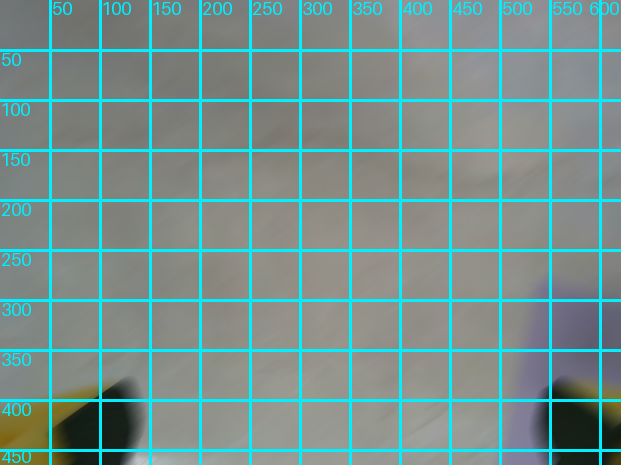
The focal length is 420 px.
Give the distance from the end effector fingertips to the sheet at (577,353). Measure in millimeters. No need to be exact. 308
